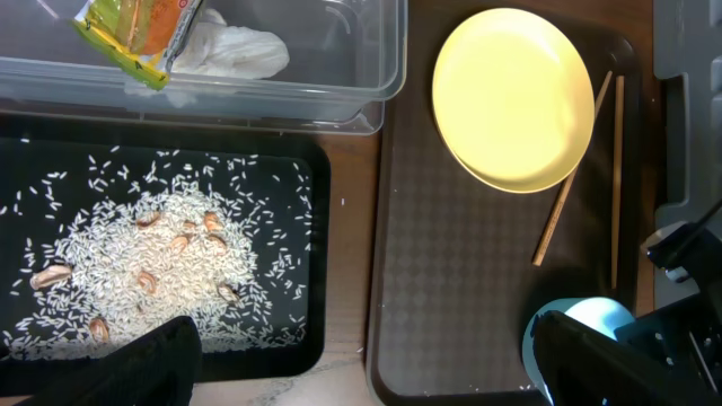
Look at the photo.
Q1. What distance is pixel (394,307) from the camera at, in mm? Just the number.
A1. 344

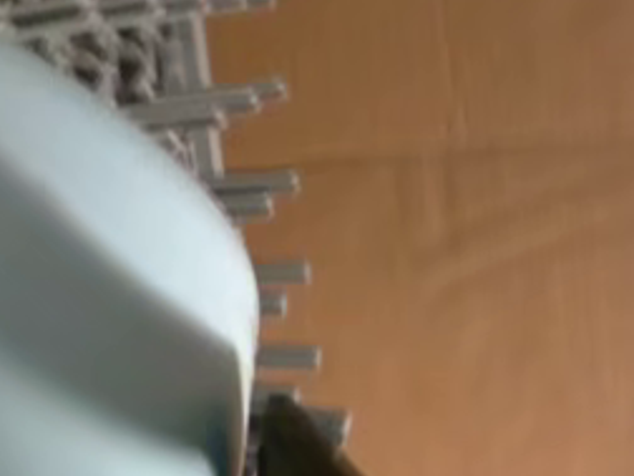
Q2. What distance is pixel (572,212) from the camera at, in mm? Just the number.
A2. 585

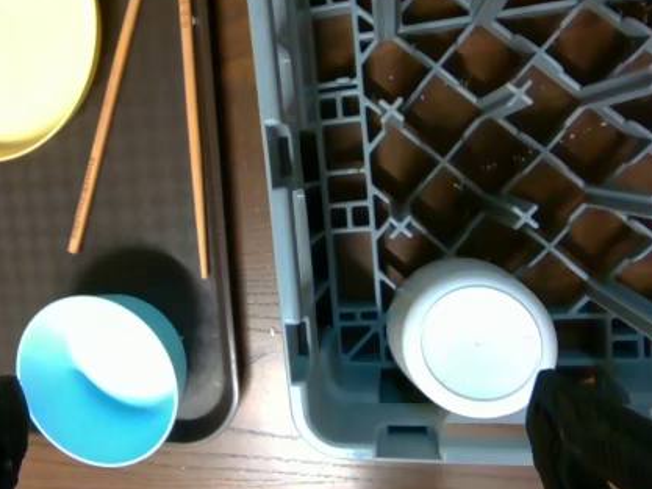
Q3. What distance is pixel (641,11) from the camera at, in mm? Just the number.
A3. 284

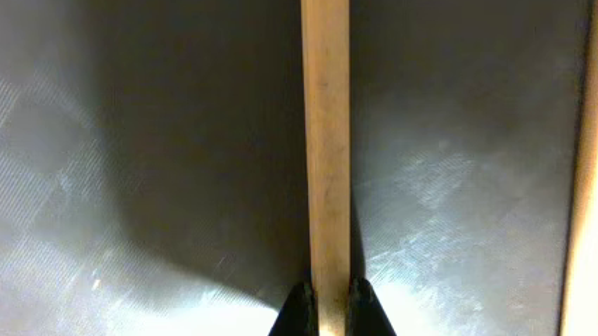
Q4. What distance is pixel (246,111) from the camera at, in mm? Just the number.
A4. 82

